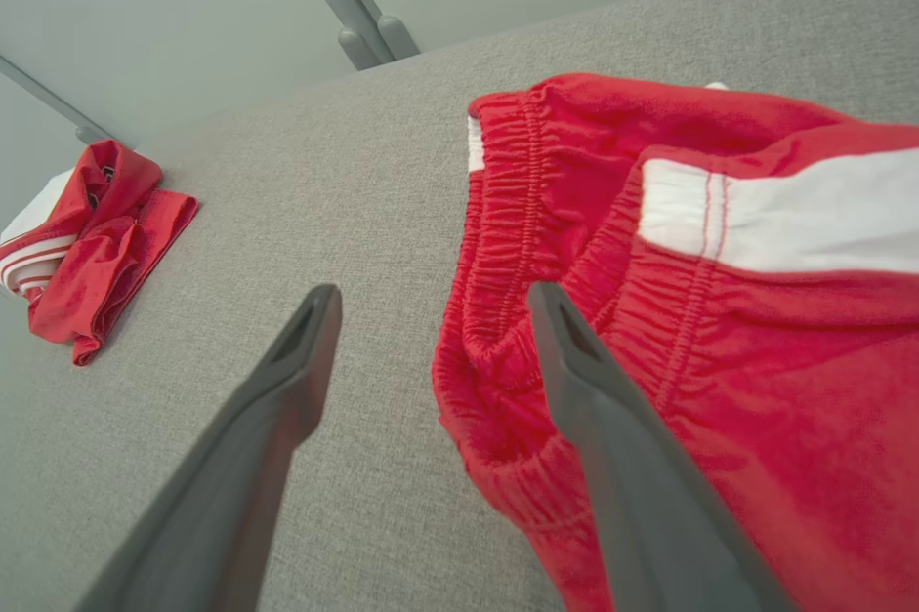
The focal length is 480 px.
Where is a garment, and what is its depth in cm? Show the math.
Pixel: (90, 237)
Edge pixels: (28, 322), (147, 158)
Span in pixels = sqrt((147 - 28)^2 + (322 - 158)^2) = 203 px
Real span ≈ 16.0 cm
Depth = focal length * real span / span in pixels = 480 * 16.0 / 203 = 37.8 cm
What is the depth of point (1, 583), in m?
0.302
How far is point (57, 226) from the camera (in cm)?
35.9
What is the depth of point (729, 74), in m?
0.203
